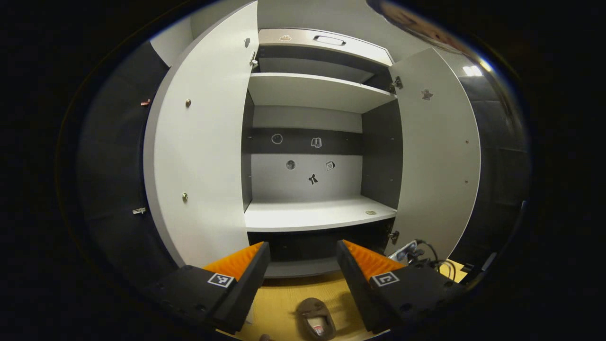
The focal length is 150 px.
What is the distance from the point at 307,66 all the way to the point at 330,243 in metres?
0.848

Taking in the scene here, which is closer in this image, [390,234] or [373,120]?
[390,234]

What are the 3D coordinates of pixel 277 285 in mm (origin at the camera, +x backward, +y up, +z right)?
(-414, -484, -92)

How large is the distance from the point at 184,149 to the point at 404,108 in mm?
557

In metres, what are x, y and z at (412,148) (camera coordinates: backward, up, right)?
(-0.361, 0.081, 0.331)

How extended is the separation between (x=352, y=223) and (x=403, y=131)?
14.28 inches

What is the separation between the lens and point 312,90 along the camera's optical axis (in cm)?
43.7

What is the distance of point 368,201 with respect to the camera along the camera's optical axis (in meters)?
0.571

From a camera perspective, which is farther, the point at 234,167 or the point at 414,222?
the point at 414,222

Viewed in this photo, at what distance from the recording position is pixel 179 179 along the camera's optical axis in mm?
104

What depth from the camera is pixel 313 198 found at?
62.1 cm

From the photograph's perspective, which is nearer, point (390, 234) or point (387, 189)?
point (390, 234)

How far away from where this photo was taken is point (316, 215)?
438mm

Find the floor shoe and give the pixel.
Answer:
(315,318)

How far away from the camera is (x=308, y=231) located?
66.6cm

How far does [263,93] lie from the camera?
1.501ft

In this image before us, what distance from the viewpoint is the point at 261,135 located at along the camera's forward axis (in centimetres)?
59.4

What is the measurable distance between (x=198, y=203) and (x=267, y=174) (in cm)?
47.9
